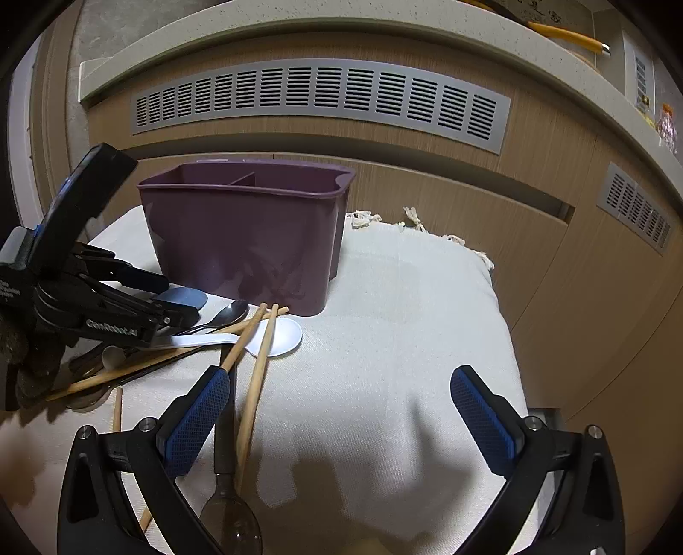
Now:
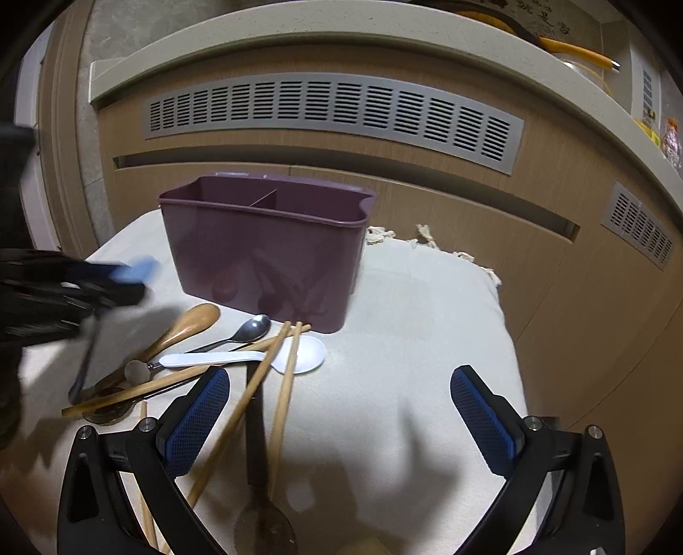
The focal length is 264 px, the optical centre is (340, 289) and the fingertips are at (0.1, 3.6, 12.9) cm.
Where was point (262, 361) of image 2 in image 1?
[236, 344]
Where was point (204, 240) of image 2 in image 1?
[184, 225]
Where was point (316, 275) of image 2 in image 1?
[295, 258]
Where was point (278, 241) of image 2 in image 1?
[255, 222]
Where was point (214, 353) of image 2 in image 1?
[189, 336]
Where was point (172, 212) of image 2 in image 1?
[152, 197]
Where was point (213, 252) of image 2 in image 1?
[191, 236]
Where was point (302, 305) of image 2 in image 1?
[280, 288]
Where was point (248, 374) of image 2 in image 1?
[221, 358]
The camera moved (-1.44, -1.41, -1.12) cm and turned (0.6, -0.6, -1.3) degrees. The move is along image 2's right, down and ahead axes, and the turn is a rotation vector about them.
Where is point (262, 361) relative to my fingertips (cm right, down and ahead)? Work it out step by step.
Match in image 1: (236, 344)
Lens distortion: too large to triangulate
Depth by eye: about 18.7 cm
Right of the camera: about -5.8 cm
Down from the camera: about 5.4 cm
Offset = (right, down, depth) - fingertips = (-5.8, 5.4, 18.7) - (0.1, 3.6, 12.9) = (-5.9, 1.8, 5.8) cm
Would the fingertips close on that exact spot? no
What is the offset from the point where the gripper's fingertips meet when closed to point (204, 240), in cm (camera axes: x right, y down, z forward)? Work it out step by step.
Match in image 1: (184, 225)
Lens distortion: too large to triangulate
Depth by eye: about 19.5 cm
Right of the camera: about -11.3 cm
Down from the camera: about -4.1 cm
Offset = (right, down, depth) - fingertips = (-11.3, -4.1, 19.5) - (0.1, 3.6, 12.9) = (-11.4, -7.7, 6.6) cm
Would the fingertips close on that exact spot? no
